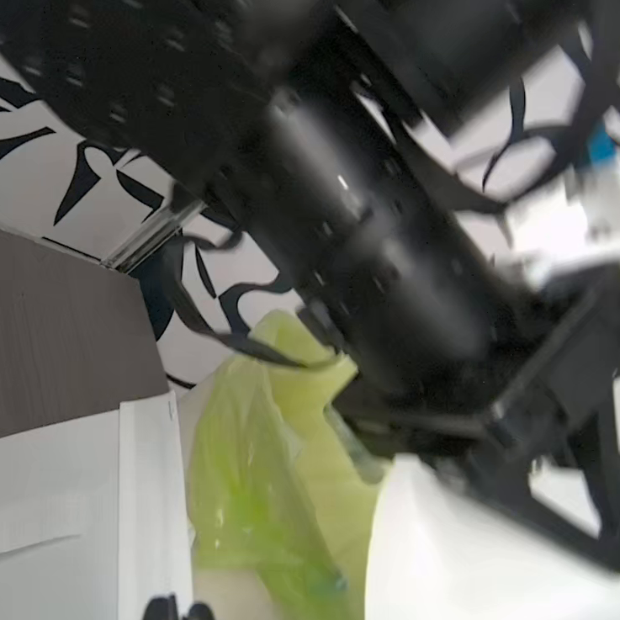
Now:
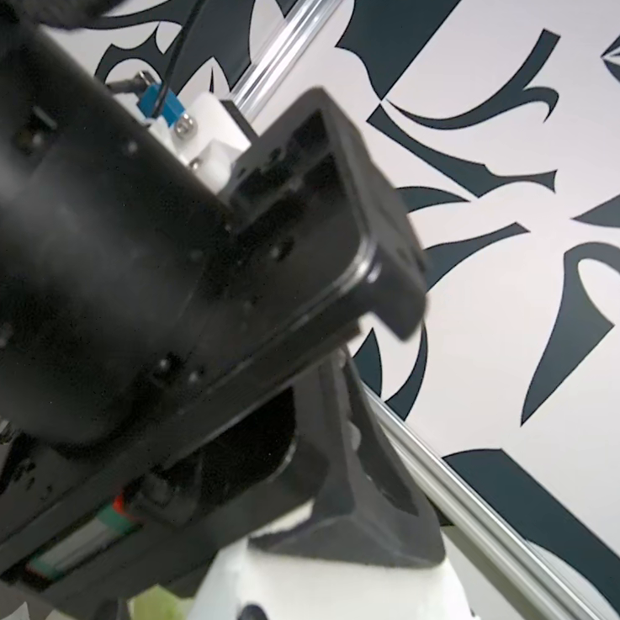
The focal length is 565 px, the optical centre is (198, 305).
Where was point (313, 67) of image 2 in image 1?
out of view
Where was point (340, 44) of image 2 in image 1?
out of view
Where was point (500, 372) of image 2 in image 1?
hidden
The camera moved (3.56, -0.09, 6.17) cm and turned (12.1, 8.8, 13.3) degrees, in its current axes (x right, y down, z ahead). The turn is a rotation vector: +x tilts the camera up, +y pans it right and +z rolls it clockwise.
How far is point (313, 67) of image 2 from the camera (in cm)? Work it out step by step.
Match in image 1: out of view, so can't triangulate
Estimated depth ≈ 75.1 cm
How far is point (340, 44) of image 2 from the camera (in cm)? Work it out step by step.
Match in image 1: out of view, so can't triangulate
Estimated depth ≈ 73.2 cm
